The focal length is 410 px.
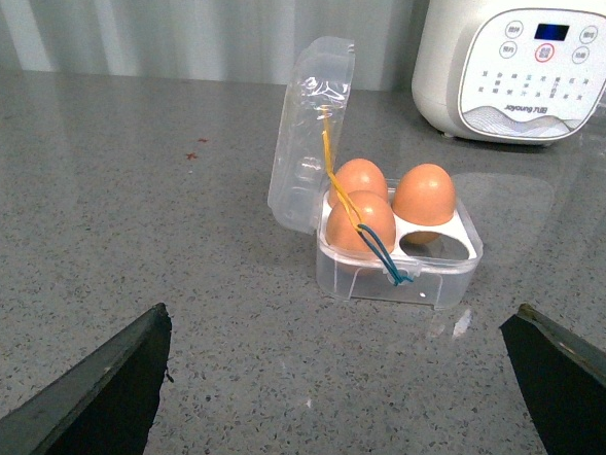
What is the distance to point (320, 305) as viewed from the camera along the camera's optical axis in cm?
24.9

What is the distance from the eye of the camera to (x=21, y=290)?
0.245 m

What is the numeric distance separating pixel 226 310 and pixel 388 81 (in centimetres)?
60.4

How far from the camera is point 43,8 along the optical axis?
684 mm

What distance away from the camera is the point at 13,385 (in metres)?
0.191

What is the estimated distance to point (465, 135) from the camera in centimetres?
49.8

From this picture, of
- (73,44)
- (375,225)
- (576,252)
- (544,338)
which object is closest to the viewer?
(544,338)

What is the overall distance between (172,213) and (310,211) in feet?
0.481

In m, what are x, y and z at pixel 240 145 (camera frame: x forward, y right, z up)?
(0.466, -0.071, 0.093)

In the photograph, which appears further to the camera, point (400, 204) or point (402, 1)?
point (402, 1)

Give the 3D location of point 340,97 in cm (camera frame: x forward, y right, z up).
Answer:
(19.2, 1.7, 6.0)

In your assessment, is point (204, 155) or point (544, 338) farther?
point (204, 155)

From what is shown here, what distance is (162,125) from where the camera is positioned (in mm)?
516

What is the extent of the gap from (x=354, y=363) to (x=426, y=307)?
6.7cm

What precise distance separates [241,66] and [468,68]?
41.4cm

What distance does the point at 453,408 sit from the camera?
19.3cm

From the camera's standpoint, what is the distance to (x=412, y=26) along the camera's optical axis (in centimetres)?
67.7

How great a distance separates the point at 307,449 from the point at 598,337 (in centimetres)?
18.6

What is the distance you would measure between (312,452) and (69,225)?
0.246m

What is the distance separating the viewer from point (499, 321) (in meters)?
0.245

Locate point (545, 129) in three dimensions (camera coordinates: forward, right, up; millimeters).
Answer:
(465, 276, 112)

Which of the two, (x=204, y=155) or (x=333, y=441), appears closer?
(x=333, y=441)

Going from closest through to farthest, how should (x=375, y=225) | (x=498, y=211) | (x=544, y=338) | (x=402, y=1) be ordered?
(x=544, y=338)
(x=375, y=225)
(x=498, y=211)
(x=402, y=1)
